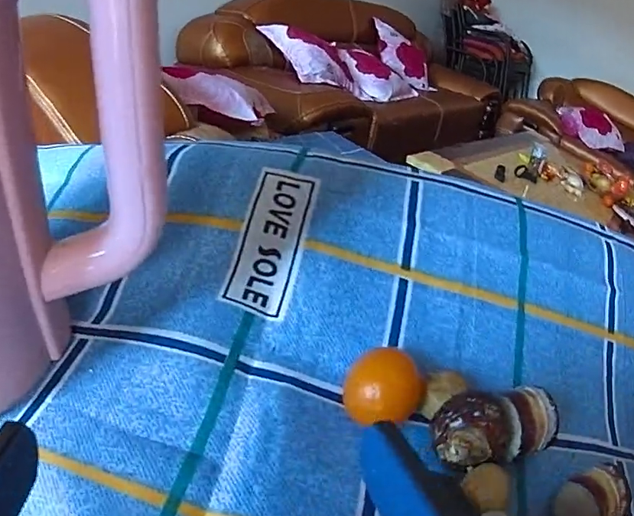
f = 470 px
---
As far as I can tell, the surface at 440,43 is 153.3 inches from the camera.
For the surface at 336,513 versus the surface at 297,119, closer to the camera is the surface at 336,513.
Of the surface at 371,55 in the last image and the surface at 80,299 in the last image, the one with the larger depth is the surface at 371,55 in the last image.
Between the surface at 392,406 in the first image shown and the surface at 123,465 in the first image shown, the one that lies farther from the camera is the surface at 392,406 in the first image shown.
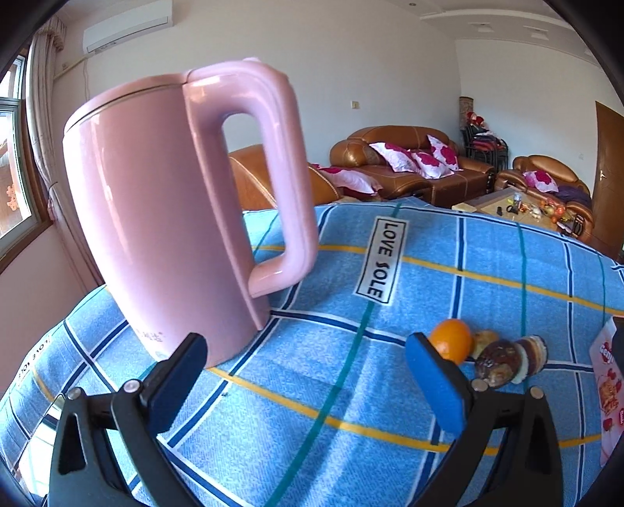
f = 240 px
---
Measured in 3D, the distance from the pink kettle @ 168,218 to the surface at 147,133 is 2.1 inches.
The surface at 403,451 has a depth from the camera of 4.1 inches.
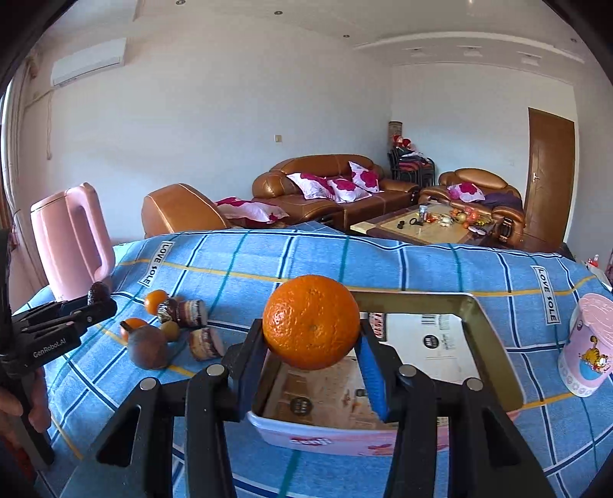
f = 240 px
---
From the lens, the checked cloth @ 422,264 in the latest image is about 11.2 inches away.
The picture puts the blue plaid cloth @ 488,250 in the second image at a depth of 7.7 inches.
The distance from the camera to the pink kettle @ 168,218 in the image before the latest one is 4.9 inches.
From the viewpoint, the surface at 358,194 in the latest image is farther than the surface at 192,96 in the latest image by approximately 31.6 inches.
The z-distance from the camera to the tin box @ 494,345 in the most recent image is 6.1 inches.
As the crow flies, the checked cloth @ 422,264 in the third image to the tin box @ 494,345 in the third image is 5.9 inches.
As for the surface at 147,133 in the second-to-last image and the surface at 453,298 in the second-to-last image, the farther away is the surface at 453,298 in the second-to-last image.
